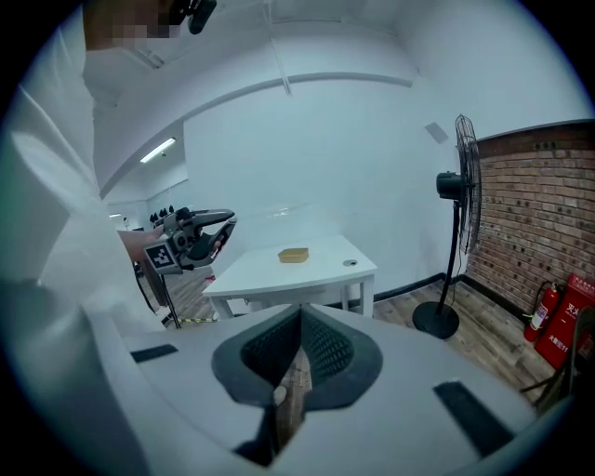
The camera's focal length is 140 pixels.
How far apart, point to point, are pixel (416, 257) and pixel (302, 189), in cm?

123.5 cm

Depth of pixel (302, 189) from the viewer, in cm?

99.9 cm

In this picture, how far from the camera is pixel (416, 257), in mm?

1122 mm

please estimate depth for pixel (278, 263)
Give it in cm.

75.0 cm

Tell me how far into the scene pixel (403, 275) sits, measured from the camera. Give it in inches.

45.8 in

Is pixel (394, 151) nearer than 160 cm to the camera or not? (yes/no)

yes

